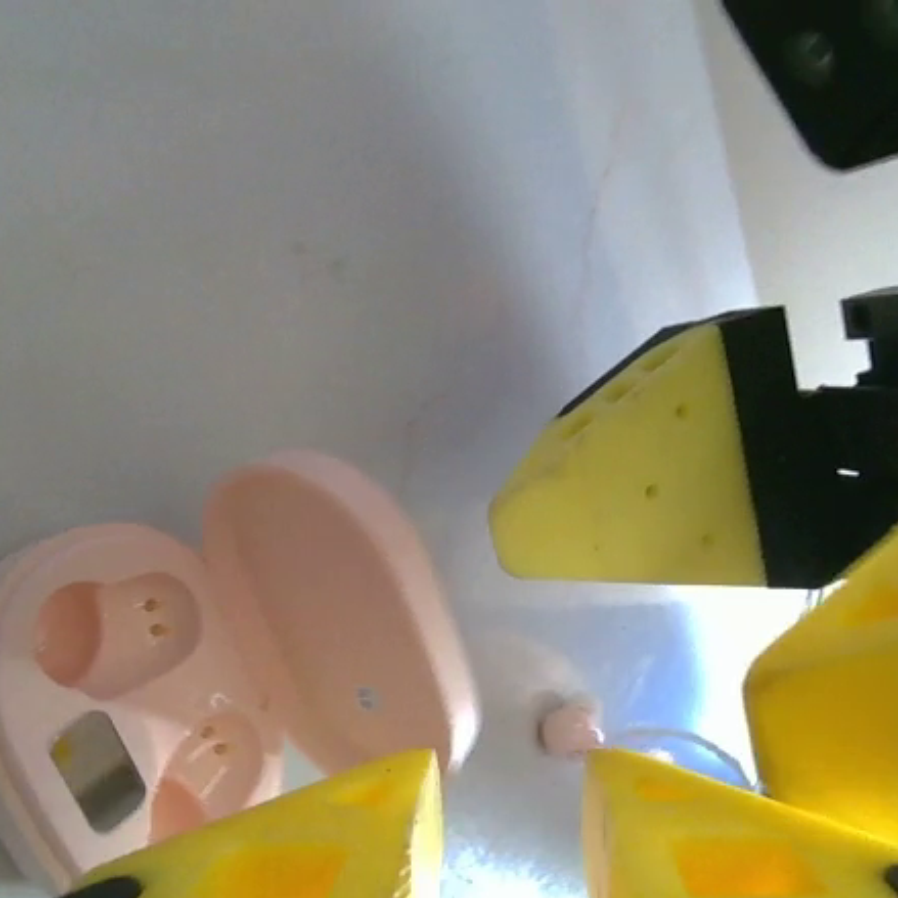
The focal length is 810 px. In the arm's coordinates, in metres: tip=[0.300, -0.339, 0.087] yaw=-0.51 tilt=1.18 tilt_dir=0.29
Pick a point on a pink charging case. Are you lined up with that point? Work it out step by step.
Pink charging case: pixel (88, 706)
Spot straight below the gripper: (511, 789)
Gap right in the image ≈ -0.021 m
Gap up in the image ≈ 0.010 m
Image right, in the arm's axes = (cos(yaw), sin(yaw)) = (cos(-0.51), sin(-0.51)) = (0.873, -0.488)
Image up, in the arm's axes = (-sin(yaw), cos(yaw)) = (0.488, 0.873)
Move = gap right × image right + gap up × image up = -0.021 × (0.873, -0.488) + 0.010 × (0.488, 0.873) = (-0.013, 0.019) m
New position = tip + move = (0.300, -0.339) + (-0.013, 0.019) = (0.287, -0.320) m
Distance to move = √((-0.013)² + 0.019²) = 0.023 m
Lined up (within 0.02 m)? 0.023 ≥ 0.02, so no
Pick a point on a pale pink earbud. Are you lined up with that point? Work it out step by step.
Pale pink earbud: pixel (565, 725)
Spot straight below the gripper: (511, 789)
Gap right in the image ≈ 0.139 m
Gap up in the image ≈ 0.006 m
Image right, in the arm's axes = (cos(yaw), sin(yaw)) = (cos(-0.51), sin(-0.51)) = (0.873, -0.488)
Image up, in the arm's axes = (-sin(yaw), cos(yaw)) = (0.488, 0.873)
Move = gap right × image right + gap up × image up = 0.139 × (0.873, -0.488) + 0.006 × (0.488, 0.873) = (0.124, -0.063) m
New position = tip + move = (0.300, -0.339) + (0.124, -0.063) = (0.424, -0.402) m
Distance to move = √(0.124² + (-0.063)²) = 0.139 m
Lined up (within 0.02 m)? 0.139 ≥ 0.02, so no
